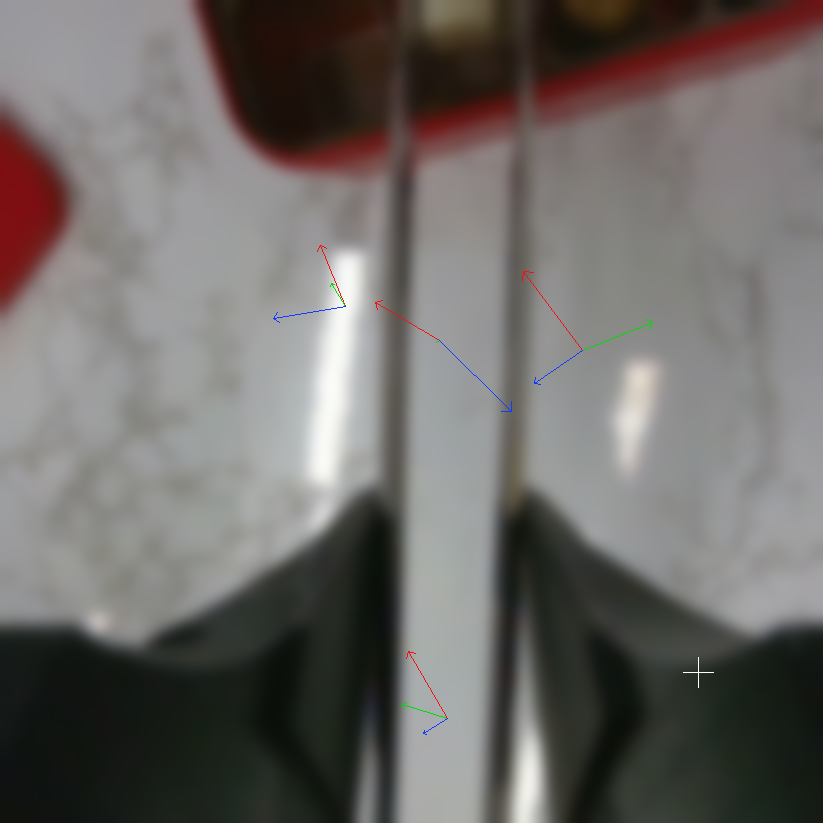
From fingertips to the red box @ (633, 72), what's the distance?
about 0.125 m
